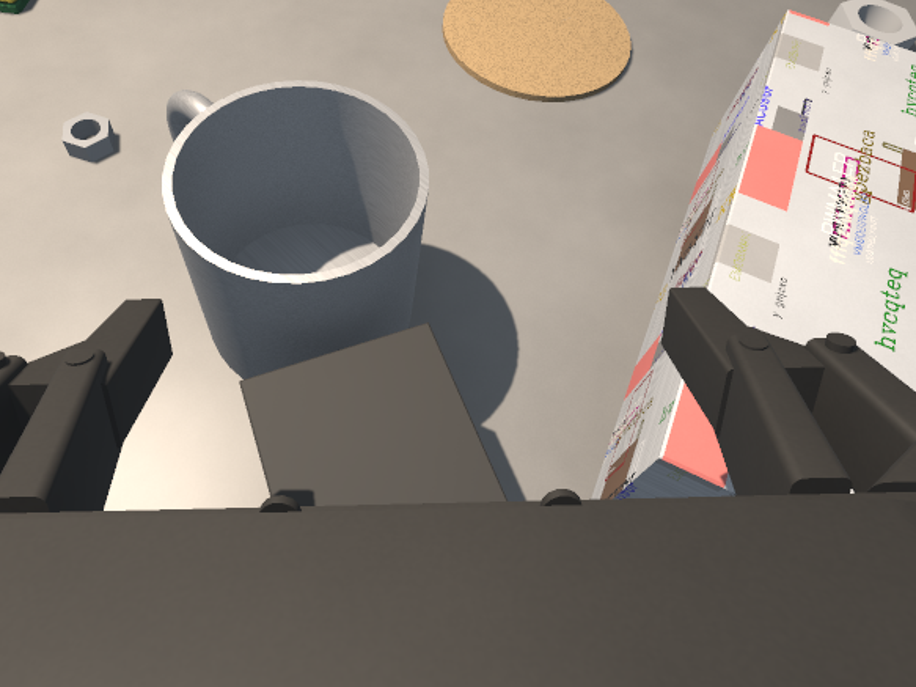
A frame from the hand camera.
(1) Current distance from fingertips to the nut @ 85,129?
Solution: ~25 centimeters
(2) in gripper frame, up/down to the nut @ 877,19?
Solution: up: 3 centimeters
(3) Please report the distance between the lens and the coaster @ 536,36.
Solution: ~39 centimeters
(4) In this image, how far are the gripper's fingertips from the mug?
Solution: ~16 centimeters
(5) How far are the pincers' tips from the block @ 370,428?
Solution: ~6 centimeters
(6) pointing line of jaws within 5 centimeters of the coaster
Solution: no
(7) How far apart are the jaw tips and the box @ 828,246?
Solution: ~16 centimeters
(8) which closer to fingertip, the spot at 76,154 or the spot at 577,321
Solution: the spot at 577,321
